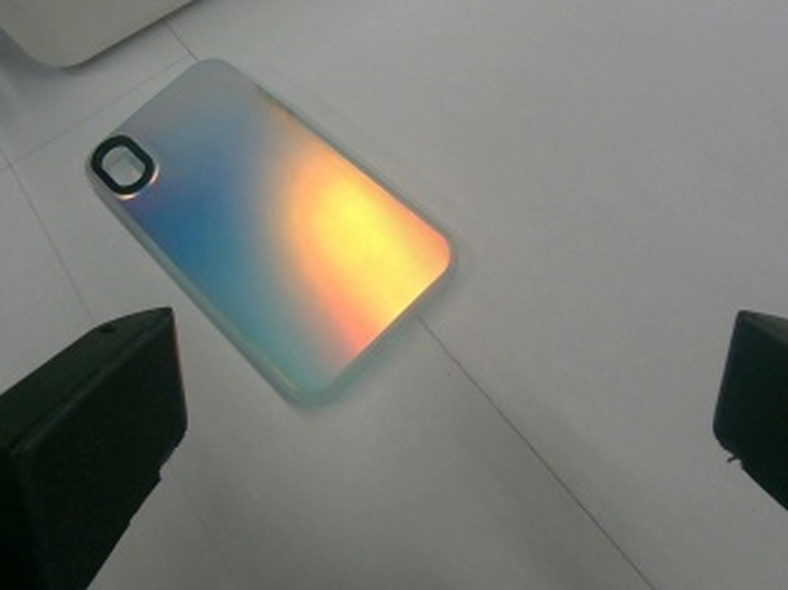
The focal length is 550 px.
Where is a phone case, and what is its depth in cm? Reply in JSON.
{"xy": [303, 256], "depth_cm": 19.4}
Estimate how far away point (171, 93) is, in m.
0.228
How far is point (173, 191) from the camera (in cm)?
20.7
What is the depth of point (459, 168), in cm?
20.5
